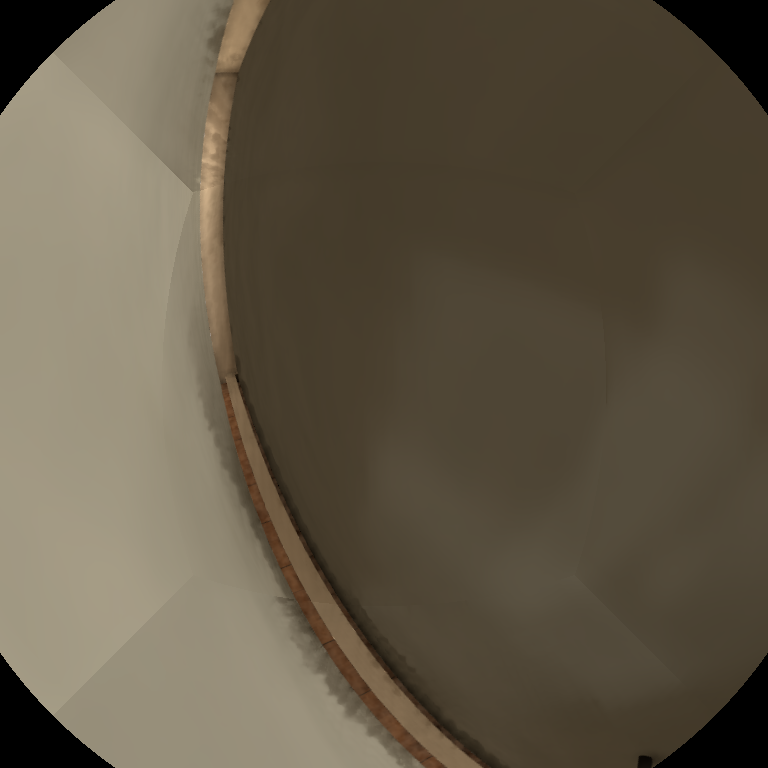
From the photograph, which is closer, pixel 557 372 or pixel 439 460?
pixel 557 372

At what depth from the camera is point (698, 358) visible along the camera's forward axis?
0.06 m

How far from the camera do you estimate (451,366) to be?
0.580 ft

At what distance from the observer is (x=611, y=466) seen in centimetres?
9.8

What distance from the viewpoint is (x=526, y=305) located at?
0.401 ft

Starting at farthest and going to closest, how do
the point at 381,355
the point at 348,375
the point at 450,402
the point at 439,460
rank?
the point at 348,375 → the point at 381,355 → the point at 439,460 → the point at 450,402

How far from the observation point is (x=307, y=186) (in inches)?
11.57

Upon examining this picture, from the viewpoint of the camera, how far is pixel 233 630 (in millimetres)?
100

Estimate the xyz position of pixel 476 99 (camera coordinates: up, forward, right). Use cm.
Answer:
(16.1, 9.5, 5.2)

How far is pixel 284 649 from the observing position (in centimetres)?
18.3

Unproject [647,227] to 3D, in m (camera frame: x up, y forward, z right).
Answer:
(0.060, 0.062, 0.101)

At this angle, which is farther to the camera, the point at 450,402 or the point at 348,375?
the point at 348,375

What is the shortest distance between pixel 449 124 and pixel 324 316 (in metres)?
0.25

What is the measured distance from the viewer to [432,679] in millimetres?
372

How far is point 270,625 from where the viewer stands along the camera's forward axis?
0.646 ft

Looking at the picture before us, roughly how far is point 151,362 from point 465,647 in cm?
44.2

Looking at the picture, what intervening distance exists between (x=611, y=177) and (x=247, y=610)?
341mm

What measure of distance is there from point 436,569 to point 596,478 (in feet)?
0.70

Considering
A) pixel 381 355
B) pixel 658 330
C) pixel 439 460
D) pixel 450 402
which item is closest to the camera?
pixel 658 330

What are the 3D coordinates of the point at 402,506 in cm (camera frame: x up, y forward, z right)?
(-12.8, 27.7, 1.9)

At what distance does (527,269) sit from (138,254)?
0.764ft

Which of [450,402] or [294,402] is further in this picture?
[294,402]

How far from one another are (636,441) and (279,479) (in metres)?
1.47
